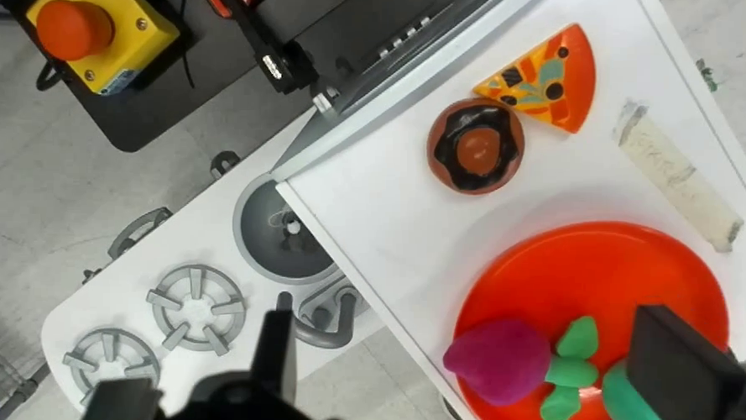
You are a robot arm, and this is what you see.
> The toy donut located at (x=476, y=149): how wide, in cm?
I'd say 5.8 centimetres.
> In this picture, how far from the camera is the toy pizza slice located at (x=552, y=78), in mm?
It's about 365 millimetres away.
